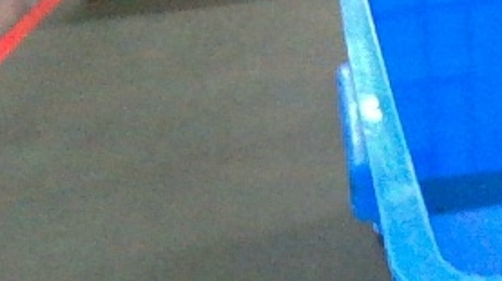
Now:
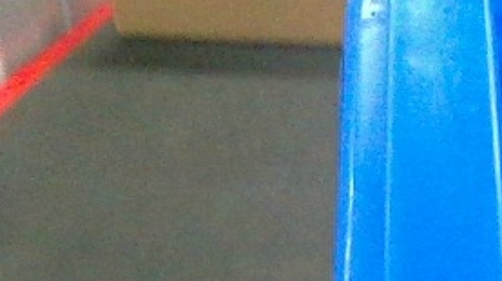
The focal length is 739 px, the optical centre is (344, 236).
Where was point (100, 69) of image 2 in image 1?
[74, 24]
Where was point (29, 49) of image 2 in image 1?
[6, 21]
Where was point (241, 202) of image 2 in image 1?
[226, 82]
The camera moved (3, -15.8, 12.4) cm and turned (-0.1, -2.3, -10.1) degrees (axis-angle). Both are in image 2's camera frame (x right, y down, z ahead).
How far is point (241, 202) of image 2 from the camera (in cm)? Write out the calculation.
Same point in image 1: (226, 82)
Lens distortion: small
With the camera's turn undone = (226, 82) rotated by (0.1, 2.3, 10.1) degrees = (285, 66)
Parallax in y = 66 - 202 = -136 px
Pixels from centre = 66 - 236 = -170 px
Depth = (focal length * move down - pixels from centre * move ahead) / parallax = (739 * (-15.8) - (-170) * 12.4) / (-136) = (-11676.2 - (-2108)) / (-136) = -9568.2 / (-136) = 70.4 cm
